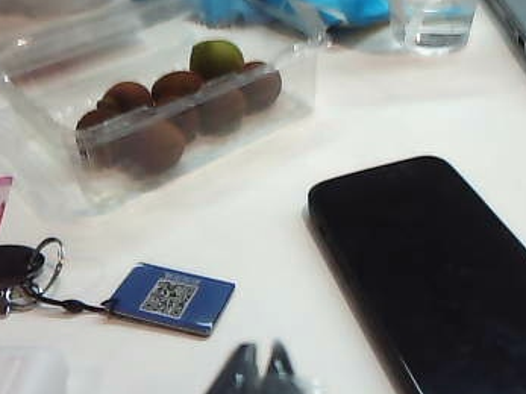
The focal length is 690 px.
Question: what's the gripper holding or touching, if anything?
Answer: nothing, as far as i can see

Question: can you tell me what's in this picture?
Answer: a white table with a black phone, a blue qr code tag on a keyring, a clear plastic container of round brown fruit with one green one, and a clear cup at the back, with dark gripper tips at the bottom edge.

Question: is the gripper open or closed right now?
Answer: looks closed or nearly closed

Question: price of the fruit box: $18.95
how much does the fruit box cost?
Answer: the fruit box costs $18.95.

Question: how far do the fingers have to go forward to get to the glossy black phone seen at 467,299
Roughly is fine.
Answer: Something like 0.15 m.

